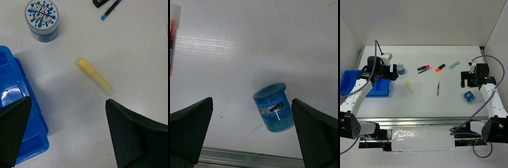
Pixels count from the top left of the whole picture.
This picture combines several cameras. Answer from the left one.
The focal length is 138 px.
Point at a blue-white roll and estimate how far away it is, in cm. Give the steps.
Position in the image: (41, 19)
Endpoints: (26, 21), (58, 21)
Span in pixels = 58 − 26 = 32 px
Actual span ≈ 5.9 cm
Depth = focal length × actual span / span in pixels = 138 × 5.9 / 32 = 25.4 cm
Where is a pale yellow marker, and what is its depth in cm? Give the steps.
Position in the image: (96, 76)
Endpoints: (78, 59), (112, 93)
Span in pixels = √((112 − 78)² + (93 − 59)²) = 48 px
Actual span ≈ 11.9 cm
Depth = focal length × actual span / span in pixels = 138 × 11.9 / 48 = 34.2 cm
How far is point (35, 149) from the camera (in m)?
0.240
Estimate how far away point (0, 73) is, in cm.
30.5
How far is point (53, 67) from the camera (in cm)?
32.3
